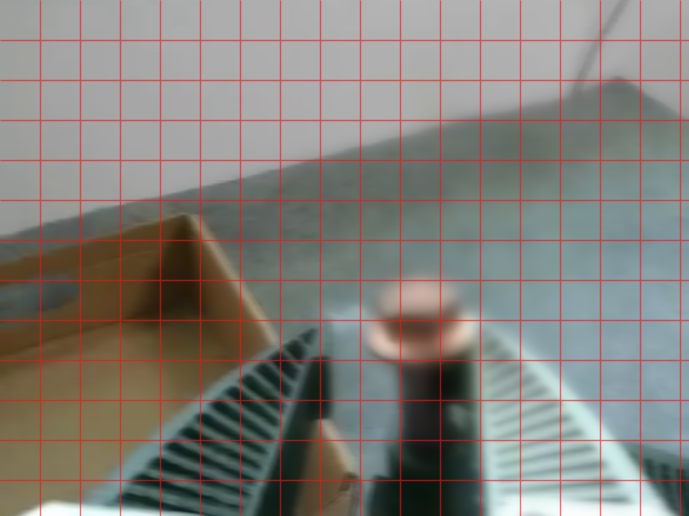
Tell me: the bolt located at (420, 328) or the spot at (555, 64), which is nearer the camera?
the bolt located at (420, 328)
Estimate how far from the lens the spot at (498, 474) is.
84 millimeters
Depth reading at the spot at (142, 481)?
87 millimeters
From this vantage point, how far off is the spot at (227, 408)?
101 millimeters
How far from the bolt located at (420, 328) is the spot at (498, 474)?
28 millimeters
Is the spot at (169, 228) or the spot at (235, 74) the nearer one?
the spot at (169, 228)
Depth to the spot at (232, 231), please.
402 millimeters
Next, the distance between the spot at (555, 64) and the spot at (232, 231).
356 millimeters
